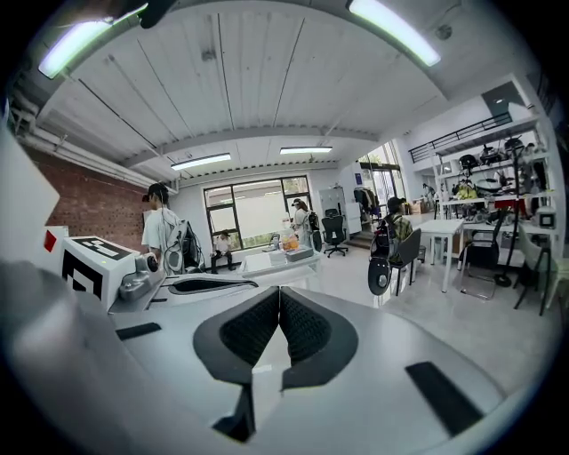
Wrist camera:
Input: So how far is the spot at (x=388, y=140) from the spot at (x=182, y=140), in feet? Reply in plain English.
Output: It's about 14.8 ft.
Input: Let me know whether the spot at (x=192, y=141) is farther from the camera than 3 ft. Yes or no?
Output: yes
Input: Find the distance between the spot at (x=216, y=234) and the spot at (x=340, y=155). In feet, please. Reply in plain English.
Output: It's about 16.0 ft.
